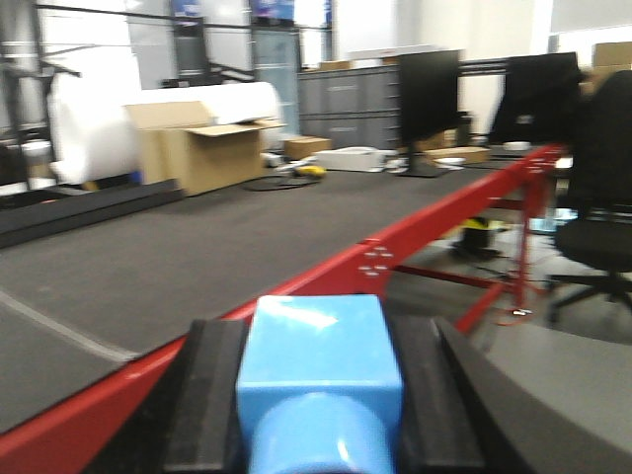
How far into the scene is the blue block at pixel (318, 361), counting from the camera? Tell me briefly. About 94 millimetres.
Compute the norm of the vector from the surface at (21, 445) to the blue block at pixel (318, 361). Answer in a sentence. It comes to 594 millimetres.
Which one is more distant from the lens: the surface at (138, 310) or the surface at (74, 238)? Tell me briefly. Looks like the surface at (74, 238).
